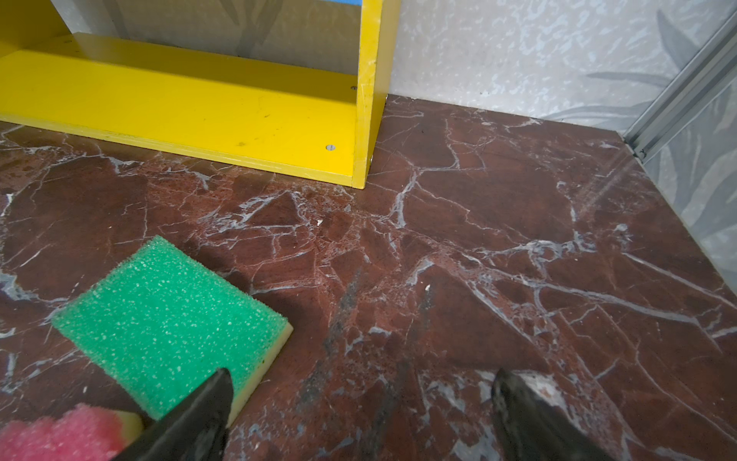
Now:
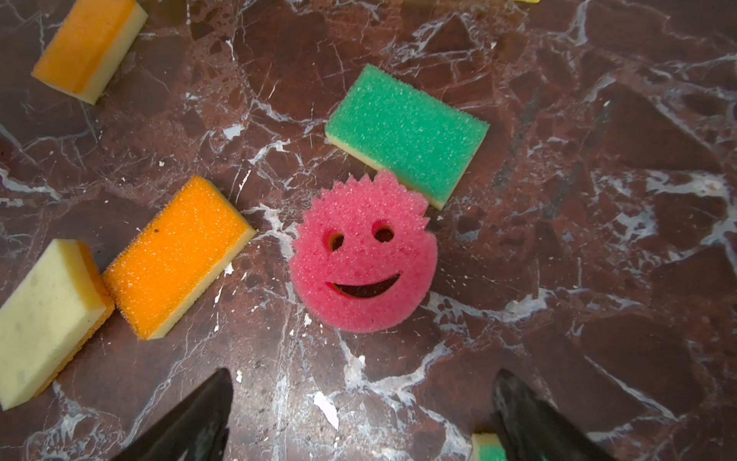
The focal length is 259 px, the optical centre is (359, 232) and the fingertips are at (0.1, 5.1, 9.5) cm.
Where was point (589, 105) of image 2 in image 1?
[410, 288]
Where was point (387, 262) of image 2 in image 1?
out of view
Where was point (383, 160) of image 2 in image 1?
[120, 375]
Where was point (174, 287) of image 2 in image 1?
out of view
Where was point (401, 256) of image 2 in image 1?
out of view
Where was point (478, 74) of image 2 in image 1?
[300, 250]
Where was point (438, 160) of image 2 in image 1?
[205, 373]
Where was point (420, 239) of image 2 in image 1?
out of view
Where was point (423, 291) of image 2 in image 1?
out of view
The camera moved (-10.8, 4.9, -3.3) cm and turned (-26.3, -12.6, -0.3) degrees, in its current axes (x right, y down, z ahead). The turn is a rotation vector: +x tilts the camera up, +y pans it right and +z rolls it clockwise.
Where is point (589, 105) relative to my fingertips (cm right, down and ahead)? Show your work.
Match in image 1: (410, 288)
Lens distortion: small
With the camera's turn undone = (410, 288) rotated by (26.3, 12.6, 0.3) degrees = (475, 167)
Parallax in x = 475 - 589 = -114 px
Pixels from centre = 475 - 359 = 116 px
Depth = (focal length * move right - pixels from centre * move ahead) / parallax = (259 * (-10.8) - 116 * (-3.3)) / (-114) = (-2797.2 - (-382.8)) / (-114) = -2414.4 / (-114) = 21.2 cm
Right of the camera ≈ 18.8 cm
Down from the camera ≈ -9.7 cm
Offset = (right, down, depth) - fingertips = (18.8, -9.7, 21.2) - (0.1, 5.1, 9.5) = (18.7, -14.8, 11.7) cm
Would the fingertips close on that exact spot? no
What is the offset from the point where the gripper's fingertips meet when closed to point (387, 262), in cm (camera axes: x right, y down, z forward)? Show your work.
Match in image 1: out of view, so can't triangulate
Estimated depth ≈ 17.4 cm
Right of the camera = (x - centre x) * depth / focal length = (387 - 359) * 17.4 / 259 = 1.9 cm
Down from the camera = (y - centre y) * depth / focal length = (262 - 232) * 17.4 / 259 = 2.0 cm
Offset = (right, down, depth) - fingertips = (1.9, 2.0, 17.4) - (0.1, 5.1, 9.5) = (1.8, -3.1, 7.9) cm
Would the fingertips close on that exact spot? no
